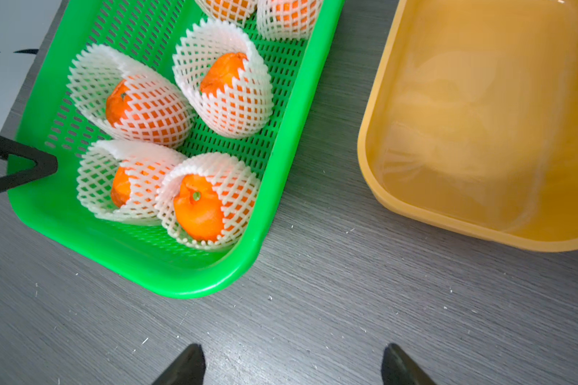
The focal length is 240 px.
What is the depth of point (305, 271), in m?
0.241
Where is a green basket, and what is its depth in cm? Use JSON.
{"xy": [142, 26], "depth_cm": 27.3}
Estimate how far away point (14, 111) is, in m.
0.406
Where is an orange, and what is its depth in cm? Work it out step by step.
Location: (199, 206)
Endpoints: (179, 190), (224, 231)
Span in pixels = sqrt((224 - 179)^2 + (231 - 190)^2) = 61 px
Real span: about 5.0 cm
Distance from the camera = focal length * real span / span in pixels = 240 * 5.0 / 61 = 19.7 cm
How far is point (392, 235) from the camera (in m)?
0.227
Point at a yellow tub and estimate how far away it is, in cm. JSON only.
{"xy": [508, 131], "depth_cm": 21.5}
